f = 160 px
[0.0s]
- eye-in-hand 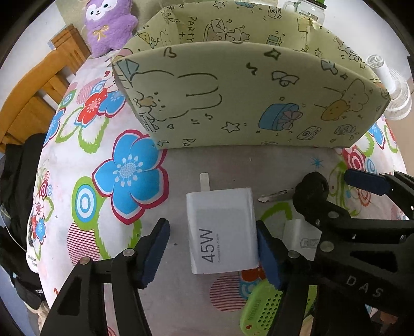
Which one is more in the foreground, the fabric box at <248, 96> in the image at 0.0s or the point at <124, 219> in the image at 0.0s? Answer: fabric box at <248, 96> in the image at 0.0s
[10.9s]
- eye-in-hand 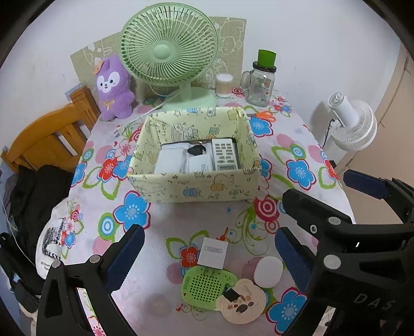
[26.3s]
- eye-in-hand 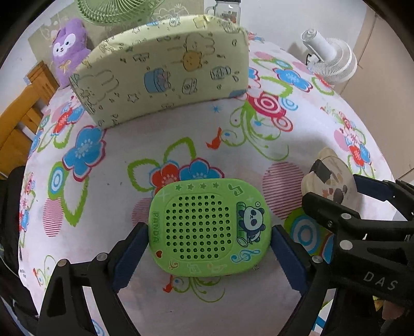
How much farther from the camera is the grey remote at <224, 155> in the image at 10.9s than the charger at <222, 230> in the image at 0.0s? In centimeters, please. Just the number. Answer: 21.5
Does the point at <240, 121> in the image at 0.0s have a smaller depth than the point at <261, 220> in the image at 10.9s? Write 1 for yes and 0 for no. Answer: 1
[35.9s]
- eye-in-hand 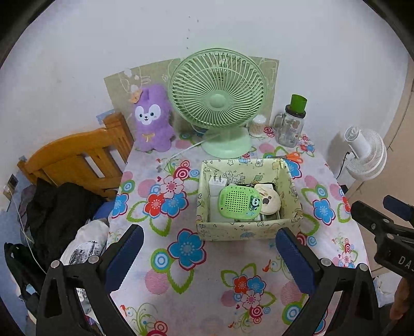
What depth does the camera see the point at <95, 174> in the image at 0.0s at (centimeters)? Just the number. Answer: 13.9
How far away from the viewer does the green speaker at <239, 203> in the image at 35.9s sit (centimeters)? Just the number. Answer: 32.4
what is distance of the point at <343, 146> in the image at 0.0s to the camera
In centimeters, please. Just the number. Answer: 12.3
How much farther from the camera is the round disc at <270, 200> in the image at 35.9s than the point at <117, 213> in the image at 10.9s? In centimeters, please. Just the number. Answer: 6.0
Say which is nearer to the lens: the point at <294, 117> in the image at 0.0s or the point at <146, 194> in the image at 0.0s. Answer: point at <294, 117> in the image at 0.0s
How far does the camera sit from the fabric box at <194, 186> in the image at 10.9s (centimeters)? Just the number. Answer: 22.9
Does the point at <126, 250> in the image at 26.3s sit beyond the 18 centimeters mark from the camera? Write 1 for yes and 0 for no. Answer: 0
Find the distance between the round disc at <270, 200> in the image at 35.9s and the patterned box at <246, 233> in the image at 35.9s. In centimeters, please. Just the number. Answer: 10.8
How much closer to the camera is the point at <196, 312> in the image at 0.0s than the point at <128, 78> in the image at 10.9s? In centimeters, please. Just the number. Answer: 26.6
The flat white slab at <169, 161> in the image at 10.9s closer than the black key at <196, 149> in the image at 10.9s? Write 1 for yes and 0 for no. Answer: 1
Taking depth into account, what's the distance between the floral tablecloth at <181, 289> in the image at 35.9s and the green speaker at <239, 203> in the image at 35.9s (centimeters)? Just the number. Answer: 22.2
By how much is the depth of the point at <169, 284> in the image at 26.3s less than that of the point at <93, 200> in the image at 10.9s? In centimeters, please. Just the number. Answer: 18.2
